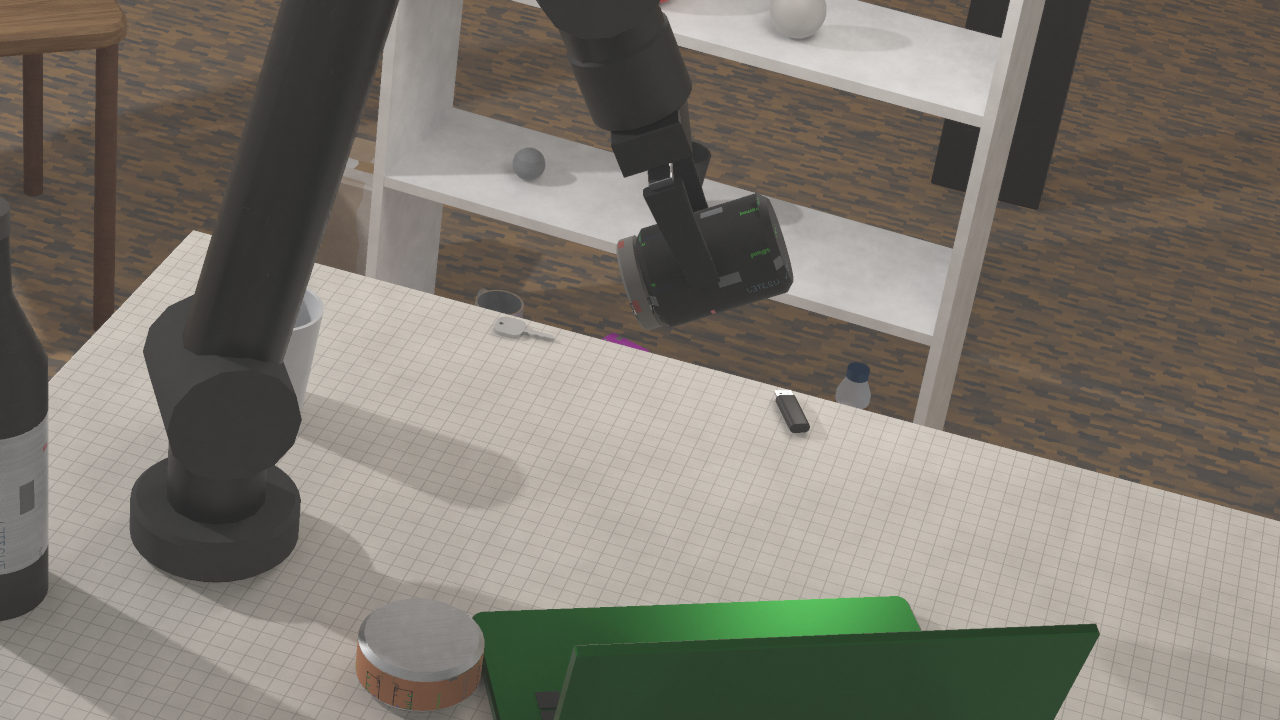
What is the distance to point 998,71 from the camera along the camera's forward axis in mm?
2800

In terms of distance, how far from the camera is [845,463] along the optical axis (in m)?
1.95

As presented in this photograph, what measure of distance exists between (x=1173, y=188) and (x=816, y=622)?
2.52 metres

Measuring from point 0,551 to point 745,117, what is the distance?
2.62 metres

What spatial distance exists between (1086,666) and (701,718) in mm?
415

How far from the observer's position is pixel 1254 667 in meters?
1.79

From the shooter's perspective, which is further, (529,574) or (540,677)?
(529,574)

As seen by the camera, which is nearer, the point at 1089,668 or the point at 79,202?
the point at 1089,668

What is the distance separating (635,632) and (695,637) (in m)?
0.04

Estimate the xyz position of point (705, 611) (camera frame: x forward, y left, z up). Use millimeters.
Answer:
(1748, -47, -179)

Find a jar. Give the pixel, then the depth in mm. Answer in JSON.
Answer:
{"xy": [733, 253], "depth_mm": 1734}

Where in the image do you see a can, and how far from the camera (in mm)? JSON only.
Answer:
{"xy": [419, 655], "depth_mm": 1632}

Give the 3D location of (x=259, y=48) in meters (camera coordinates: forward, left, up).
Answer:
(4.104, 0.635, 0.520)

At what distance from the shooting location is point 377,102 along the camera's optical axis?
3998mm

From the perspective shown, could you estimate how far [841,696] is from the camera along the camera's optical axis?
1478 millimetres

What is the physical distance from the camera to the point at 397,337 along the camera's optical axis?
2.02 m

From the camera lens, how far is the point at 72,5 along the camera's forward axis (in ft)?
10.25

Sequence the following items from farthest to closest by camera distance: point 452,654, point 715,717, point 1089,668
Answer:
point 1089,668 → point 452,654 → point 715,717

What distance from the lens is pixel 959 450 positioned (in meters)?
1.98
